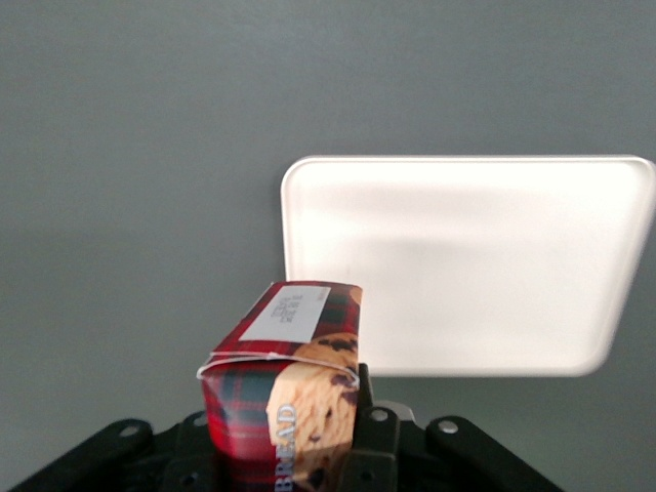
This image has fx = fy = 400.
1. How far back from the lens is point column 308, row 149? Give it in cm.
40.6cm
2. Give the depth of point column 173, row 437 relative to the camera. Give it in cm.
11.4cm
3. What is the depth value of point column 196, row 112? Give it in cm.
39.5cm
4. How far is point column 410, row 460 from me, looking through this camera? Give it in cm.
10.3cm
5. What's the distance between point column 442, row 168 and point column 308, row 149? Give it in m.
0.137m
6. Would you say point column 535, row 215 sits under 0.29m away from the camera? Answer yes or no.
no
